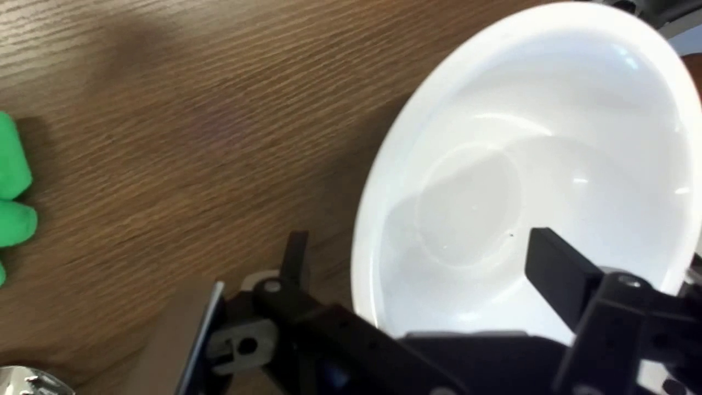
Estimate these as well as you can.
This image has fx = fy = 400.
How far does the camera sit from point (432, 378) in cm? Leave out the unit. 7.3
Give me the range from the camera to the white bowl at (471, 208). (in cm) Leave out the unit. 23.7
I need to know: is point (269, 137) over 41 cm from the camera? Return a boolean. False
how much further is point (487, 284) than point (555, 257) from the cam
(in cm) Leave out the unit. 10.5
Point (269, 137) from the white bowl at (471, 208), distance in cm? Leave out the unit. 12.3
